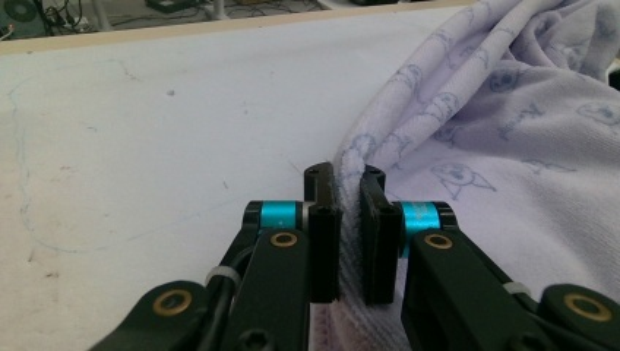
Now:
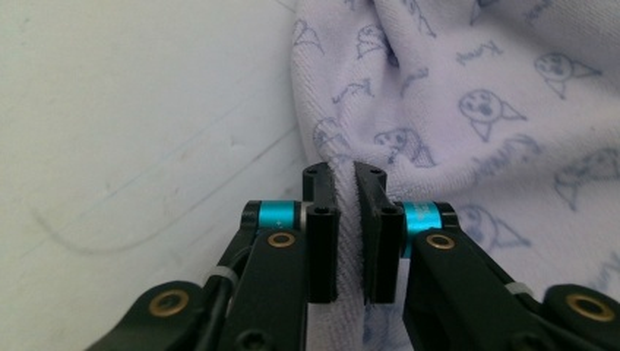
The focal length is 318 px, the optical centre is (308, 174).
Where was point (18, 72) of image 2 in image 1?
[271, 97]
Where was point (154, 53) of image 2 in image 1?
[343, 103]
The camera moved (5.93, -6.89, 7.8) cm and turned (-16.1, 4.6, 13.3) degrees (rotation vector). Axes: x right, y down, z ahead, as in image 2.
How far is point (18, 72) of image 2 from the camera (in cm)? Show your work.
In image 1: (271, 97)
Lens distortion: small
Corrected for the turn = (271, 97) rotated by (16.1, -4.6, -13.3) degrees = (209, 7)
Disparity in x = 209 - 18 = 191 px
Pixels from centre = 209 - 308 = -99 px
Depth = (focal length × move right - pixels from centre × move ahead) / disparity = (318 × 5.93 - (-99) × 7.8) / 191 = (1885.74 - (-772.2)) / 191 = 2657.94 / 191 = 13.9 cm
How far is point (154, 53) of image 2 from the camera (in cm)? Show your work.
In image 1: (343, 103)
Lens distortion: small
Corrected for the turn = (343, 103) rotated by (16.1, -4.6, -13.3) degrees = (290, -3)
Disparity in x = 290 - 154 = 136 px
Pixels from centre = 290 - 308 = -18 px
Depth = (focal length × move right - pixels from centre × move ahead) / disparity = (318 × 5.93 - (-18) × 7.8) / 136 = (1885.74 - (-140.4)) / 136 = 2026.14 / 136 = 14.9 cm
